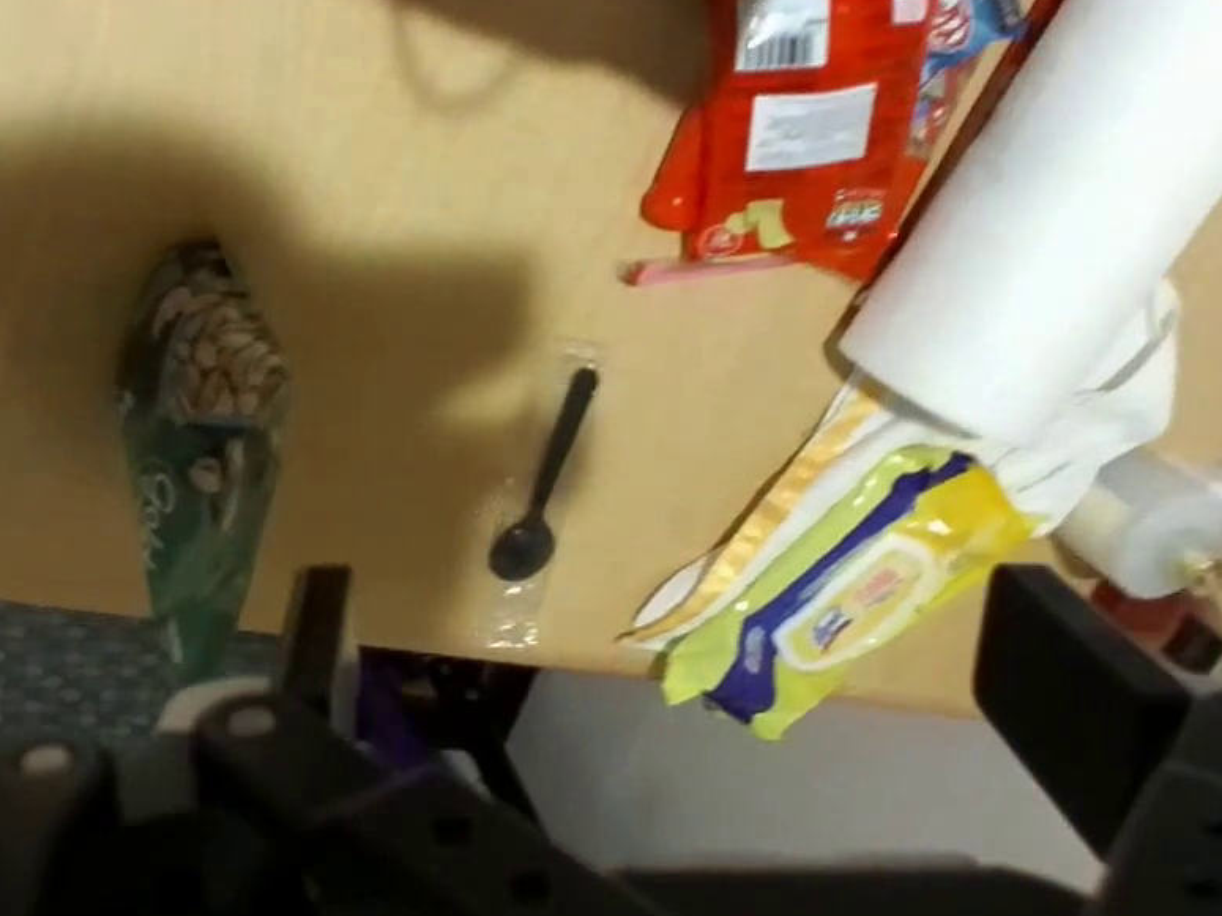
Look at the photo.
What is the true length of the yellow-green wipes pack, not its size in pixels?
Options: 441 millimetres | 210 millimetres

210 millimetres

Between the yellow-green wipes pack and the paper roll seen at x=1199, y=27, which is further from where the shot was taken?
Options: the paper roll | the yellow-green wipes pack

the yellow-green wipes pack

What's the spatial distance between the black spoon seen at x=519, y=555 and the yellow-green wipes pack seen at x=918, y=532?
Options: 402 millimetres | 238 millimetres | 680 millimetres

238 millimetres

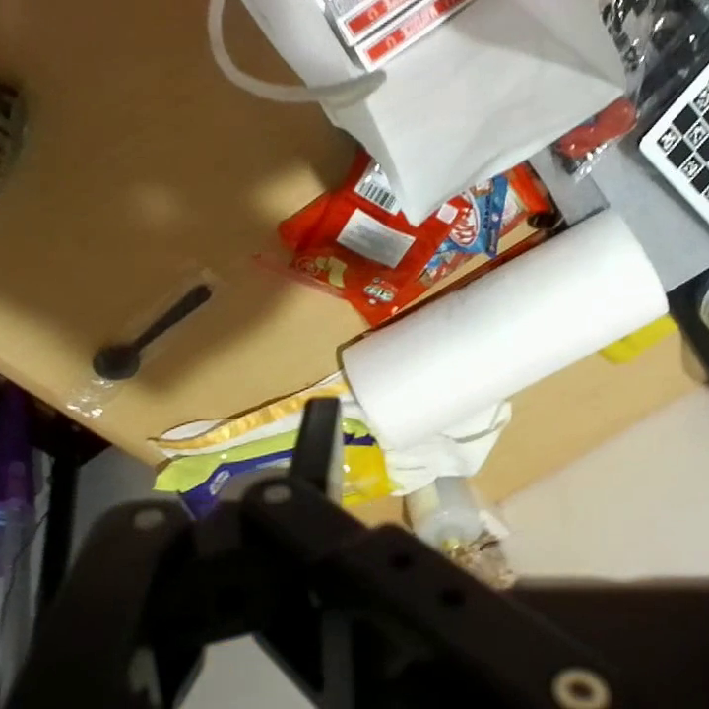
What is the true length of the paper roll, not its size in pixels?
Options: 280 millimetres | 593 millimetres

280 millimetres

